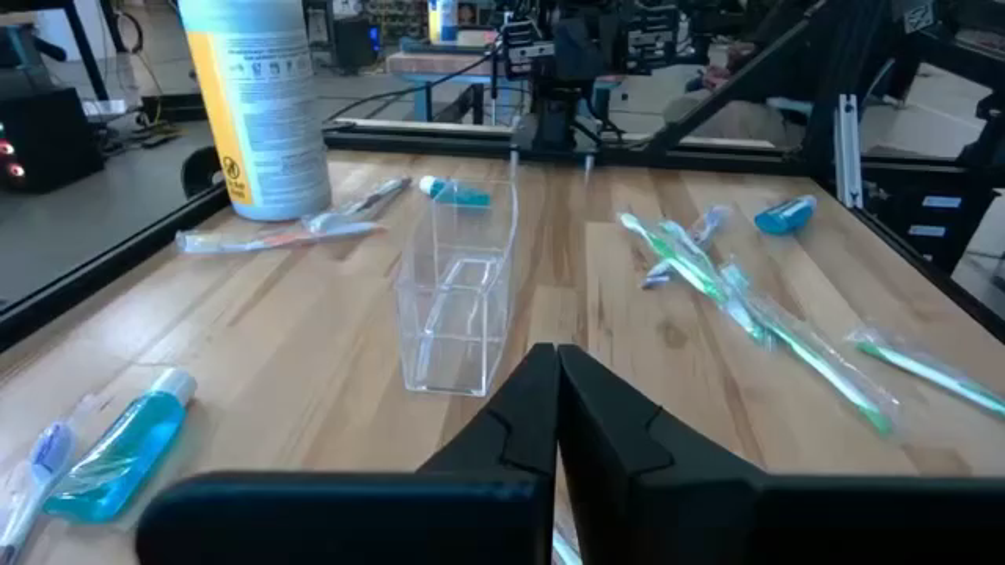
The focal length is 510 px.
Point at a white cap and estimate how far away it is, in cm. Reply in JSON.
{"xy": [176, 383], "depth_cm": 31.4}
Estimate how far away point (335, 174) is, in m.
0.675
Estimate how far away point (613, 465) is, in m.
0.066
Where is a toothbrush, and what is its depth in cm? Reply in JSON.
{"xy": [51, 455], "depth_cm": 26.9}
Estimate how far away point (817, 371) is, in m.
0.337
